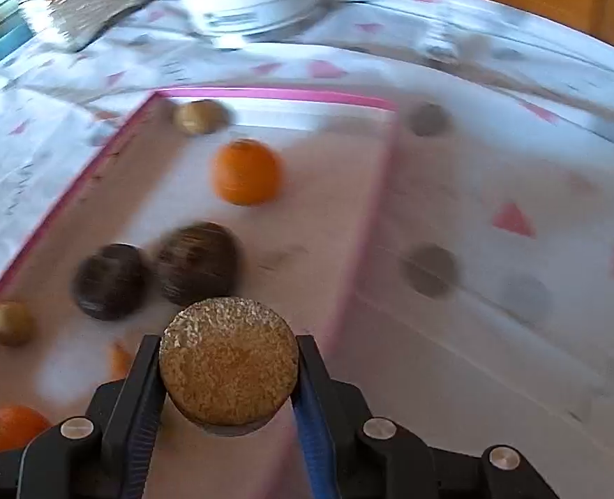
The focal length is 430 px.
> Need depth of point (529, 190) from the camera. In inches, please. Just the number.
9.5
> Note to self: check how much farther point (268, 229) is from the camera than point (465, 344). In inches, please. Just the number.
1.9
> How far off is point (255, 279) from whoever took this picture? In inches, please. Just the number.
8.7
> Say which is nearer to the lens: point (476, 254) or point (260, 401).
point (260, 401)
